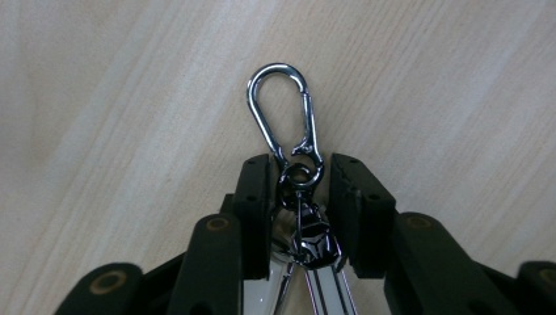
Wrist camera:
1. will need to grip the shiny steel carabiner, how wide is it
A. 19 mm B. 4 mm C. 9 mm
A
